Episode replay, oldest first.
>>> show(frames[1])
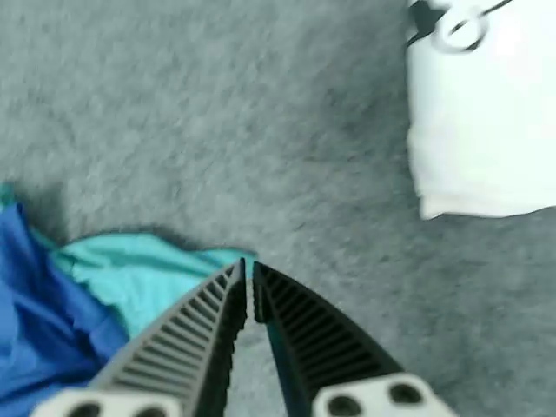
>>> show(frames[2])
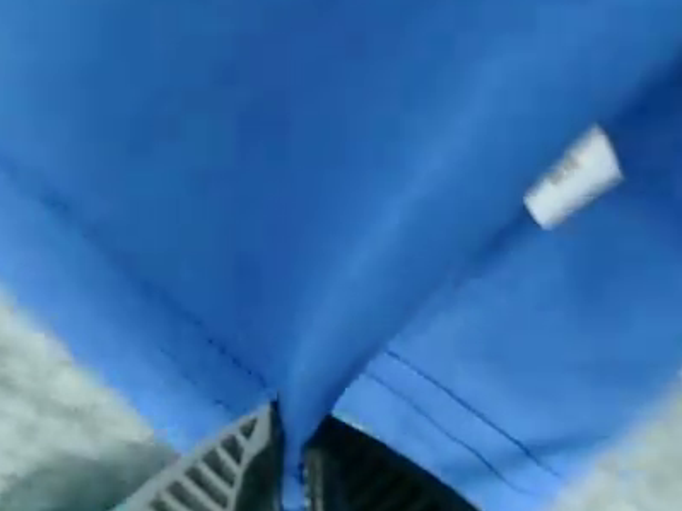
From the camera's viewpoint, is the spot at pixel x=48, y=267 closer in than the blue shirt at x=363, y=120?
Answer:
No.
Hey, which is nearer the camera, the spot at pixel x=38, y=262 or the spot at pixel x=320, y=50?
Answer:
The spot at pixel x=320, y=50.
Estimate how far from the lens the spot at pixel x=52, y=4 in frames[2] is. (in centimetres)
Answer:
About 14.2 cm.
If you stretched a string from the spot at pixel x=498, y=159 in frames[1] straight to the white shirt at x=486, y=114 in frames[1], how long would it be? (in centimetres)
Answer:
About 2.9 cm.
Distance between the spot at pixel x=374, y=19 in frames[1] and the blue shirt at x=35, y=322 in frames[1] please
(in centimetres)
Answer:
About 29.9 cm.
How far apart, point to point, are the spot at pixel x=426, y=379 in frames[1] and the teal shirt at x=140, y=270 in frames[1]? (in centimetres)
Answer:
About 19.9 cm.
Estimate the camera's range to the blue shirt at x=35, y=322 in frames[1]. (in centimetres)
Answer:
About 24.9 cm.
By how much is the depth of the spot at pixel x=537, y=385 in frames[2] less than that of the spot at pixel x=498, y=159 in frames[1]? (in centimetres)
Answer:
9.7 cm.
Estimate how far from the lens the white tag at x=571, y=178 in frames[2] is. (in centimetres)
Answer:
About 13.7 cm.
